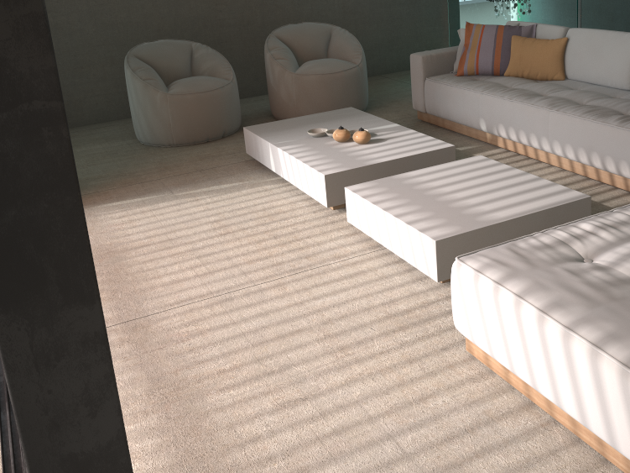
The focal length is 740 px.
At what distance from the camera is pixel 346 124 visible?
5.26 meters

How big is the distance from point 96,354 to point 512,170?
3.35m

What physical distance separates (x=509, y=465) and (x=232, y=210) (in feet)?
8.69

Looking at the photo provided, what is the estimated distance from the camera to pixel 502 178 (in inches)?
153

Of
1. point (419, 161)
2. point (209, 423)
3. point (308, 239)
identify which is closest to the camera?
point (209, 423)

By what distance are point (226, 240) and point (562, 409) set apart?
225cm

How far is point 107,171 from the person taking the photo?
5.58m

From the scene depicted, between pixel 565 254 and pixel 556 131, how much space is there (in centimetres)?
213

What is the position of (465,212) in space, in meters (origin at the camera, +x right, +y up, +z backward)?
(0.72, 0.12, -3.51)

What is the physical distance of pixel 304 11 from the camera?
7.60 meters

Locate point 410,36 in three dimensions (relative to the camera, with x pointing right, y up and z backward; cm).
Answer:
(109, 227, -821)

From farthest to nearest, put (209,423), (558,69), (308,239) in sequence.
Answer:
(558,69)
(308,239)
(209,423)

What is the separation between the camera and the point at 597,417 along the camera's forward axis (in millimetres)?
2165

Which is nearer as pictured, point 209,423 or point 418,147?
point 209,423

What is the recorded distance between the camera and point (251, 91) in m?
7.65

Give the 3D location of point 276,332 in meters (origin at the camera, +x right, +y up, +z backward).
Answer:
(-0.16, -0.39, -3.16)

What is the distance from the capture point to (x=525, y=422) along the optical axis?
2.46 meters

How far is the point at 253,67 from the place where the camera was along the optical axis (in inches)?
298

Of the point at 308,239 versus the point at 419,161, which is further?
the point at 419,161

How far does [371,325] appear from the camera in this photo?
3.13 m

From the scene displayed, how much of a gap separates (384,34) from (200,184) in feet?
12.6

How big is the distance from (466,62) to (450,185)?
2154 millimetres

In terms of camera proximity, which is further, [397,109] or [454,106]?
[397,109]
